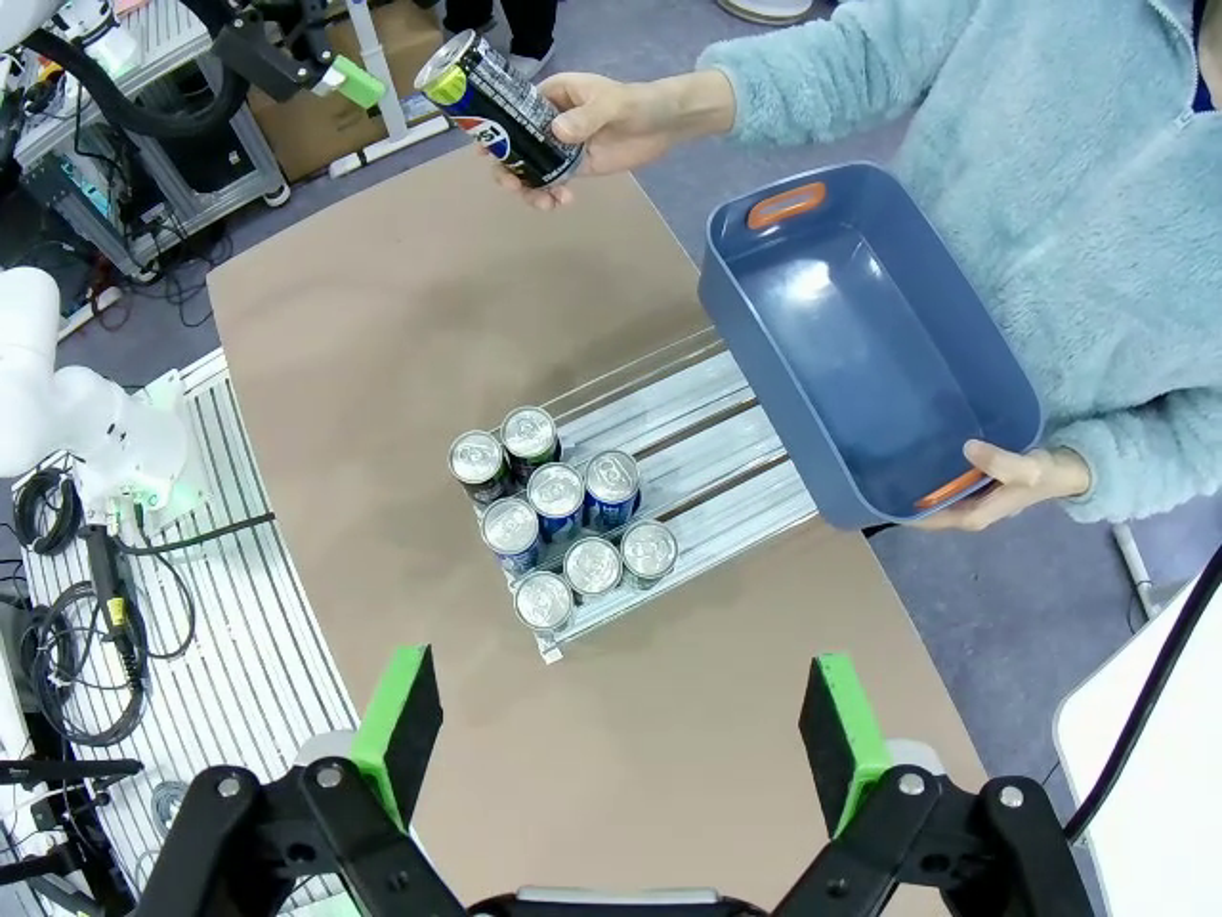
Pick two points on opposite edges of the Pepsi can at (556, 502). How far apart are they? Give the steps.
Actual size ≈ 4.7 cm
Endpoints: (529, 502), (583, 502)
Size in the image = 583 - 529 = 54 px
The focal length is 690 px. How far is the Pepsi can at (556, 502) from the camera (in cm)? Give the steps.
Distance from the camera = focal length * actual size / size in the image = 690 * 4.7 / 54 = 60.1 cm
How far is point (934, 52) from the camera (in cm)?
50.7
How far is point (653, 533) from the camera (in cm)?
60.9
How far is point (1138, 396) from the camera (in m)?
0.477
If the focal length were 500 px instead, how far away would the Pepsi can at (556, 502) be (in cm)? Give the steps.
Distance from the camera = focal length * actual size / size in the image = 500 * 4.7 / 54 = 43.5 cm
